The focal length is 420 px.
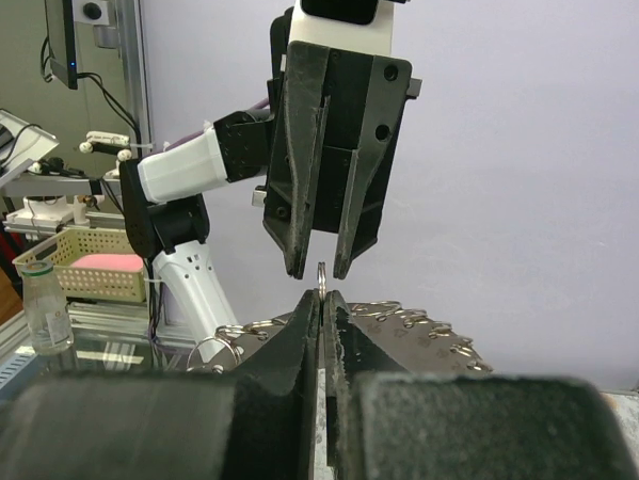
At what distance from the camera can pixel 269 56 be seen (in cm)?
66.0

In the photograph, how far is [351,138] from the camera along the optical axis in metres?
0.231

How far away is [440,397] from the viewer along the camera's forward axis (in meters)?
0.033

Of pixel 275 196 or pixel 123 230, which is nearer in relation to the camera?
pixel 275 196

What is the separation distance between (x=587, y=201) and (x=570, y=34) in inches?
10.69

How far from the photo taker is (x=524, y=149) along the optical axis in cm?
68.6

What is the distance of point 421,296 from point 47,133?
0.663 meters

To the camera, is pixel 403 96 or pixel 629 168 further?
pixel 629 168

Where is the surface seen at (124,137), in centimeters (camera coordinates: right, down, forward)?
(-80.7, -42.5, 173.6)

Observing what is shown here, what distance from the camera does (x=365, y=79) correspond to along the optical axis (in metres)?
0.219

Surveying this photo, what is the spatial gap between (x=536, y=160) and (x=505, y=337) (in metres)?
0.355

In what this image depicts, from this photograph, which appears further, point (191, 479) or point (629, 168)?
point (629, 168)

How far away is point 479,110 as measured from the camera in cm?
66.9

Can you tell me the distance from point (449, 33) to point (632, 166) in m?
0.378

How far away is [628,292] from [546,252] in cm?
18.5

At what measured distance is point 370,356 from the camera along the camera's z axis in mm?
87

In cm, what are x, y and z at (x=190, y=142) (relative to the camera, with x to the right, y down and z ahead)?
(-12.9, -9.8, 42.1)

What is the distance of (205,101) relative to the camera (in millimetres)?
696

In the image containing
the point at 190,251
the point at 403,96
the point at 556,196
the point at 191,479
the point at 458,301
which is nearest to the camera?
the point at 191,479

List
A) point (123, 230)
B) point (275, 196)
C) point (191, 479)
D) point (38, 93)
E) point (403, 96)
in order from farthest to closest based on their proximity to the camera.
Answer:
1. point (38, 93)
2. point (123, 230)
3. point (275, 196)
4. point (403, 96)
5. point (191, 479)

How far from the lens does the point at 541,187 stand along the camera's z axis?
0.707 meters

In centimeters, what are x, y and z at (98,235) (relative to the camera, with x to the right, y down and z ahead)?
(-59.5, -1.3, 112.9)

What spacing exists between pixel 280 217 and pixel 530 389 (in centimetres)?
20.6
